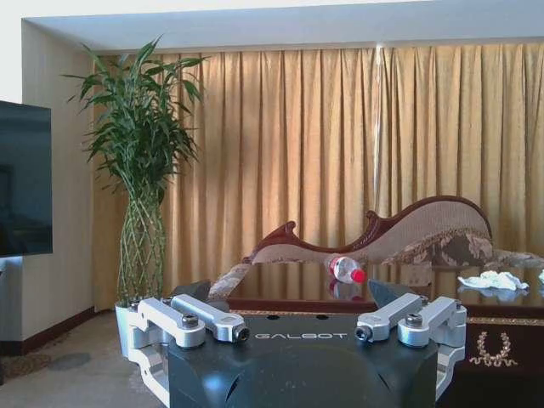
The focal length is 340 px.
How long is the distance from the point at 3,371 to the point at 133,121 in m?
1.73

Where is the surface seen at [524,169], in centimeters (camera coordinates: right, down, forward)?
(206.4, -32.1, 272.9)

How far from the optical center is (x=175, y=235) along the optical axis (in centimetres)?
291.0

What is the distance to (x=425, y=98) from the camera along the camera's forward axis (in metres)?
2.82

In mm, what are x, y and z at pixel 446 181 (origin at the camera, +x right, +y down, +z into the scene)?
(1463, -228, 2811)

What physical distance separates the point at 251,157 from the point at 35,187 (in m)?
1.57

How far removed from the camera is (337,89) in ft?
9.32

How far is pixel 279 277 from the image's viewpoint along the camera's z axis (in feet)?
3.18

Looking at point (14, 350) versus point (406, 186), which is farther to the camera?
point (406, 186)

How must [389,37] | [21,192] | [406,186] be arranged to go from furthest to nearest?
[406,186] > [389,37] > [21,192]

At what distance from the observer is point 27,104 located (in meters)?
2.06

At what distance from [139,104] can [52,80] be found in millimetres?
872

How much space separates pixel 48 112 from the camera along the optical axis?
213.4 centimetres

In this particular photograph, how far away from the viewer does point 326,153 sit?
2850 mm

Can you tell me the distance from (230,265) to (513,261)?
202.7cm

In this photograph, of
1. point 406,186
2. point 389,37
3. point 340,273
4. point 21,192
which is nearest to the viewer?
point 340,273

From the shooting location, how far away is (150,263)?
7.589ft

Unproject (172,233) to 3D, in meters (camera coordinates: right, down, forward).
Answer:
(-0.880, 0.218, 2.915)

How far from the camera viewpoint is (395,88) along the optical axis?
282.7 centimetres

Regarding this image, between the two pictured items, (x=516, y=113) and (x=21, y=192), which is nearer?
(x=21, y=192)

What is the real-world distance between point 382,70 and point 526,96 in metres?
1.20

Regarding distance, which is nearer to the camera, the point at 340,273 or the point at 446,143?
the point at 340,273

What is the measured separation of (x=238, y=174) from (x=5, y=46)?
71.83 inches
